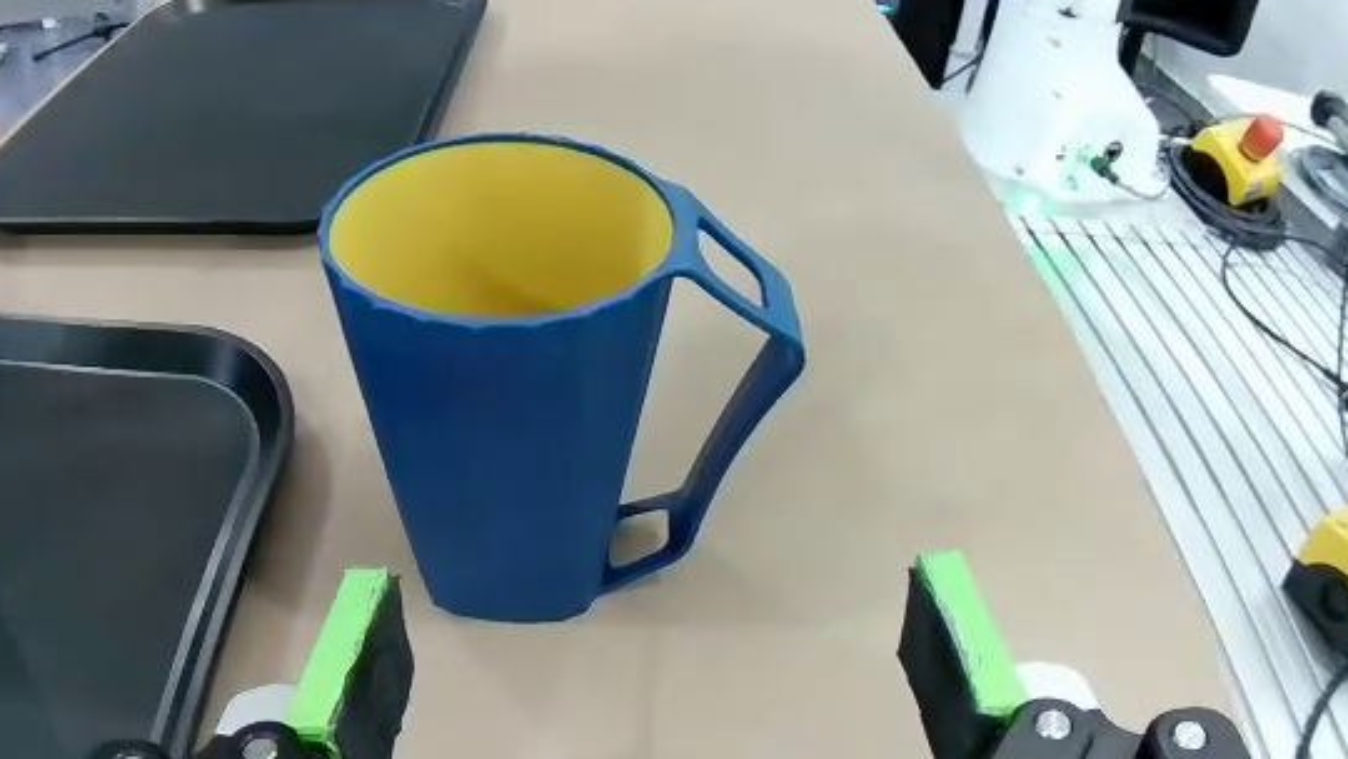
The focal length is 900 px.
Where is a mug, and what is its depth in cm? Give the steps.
Position in the image: (503, 268)
Edge pixels: (513, 136), (647, 575)
Size in pixels = √((647 - 513)² + (575 - 136)²) = 459 px
Actual size ≈ 12.6 cm
Distance from the camera = focal length · actual size / size in pixels = 900 · 12.6 / 459 = 24.7 cm
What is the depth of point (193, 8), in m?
0.604
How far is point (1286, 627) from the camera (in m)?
0.404
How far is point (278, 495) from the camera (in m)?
0.271
